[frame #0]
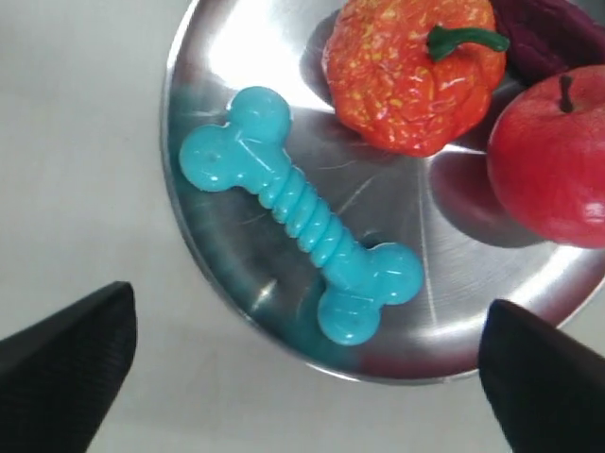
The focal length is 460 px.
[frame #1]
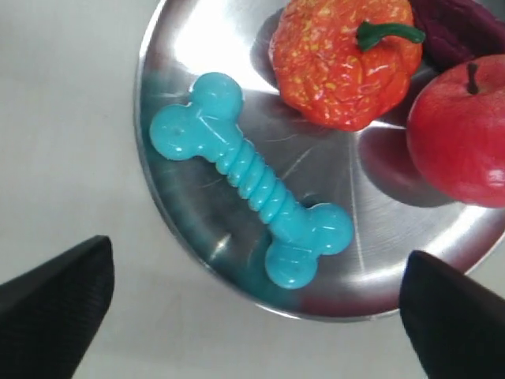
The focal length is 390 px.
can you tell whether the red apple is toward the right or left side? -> right
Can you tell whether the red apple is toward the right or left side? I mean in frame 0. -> right
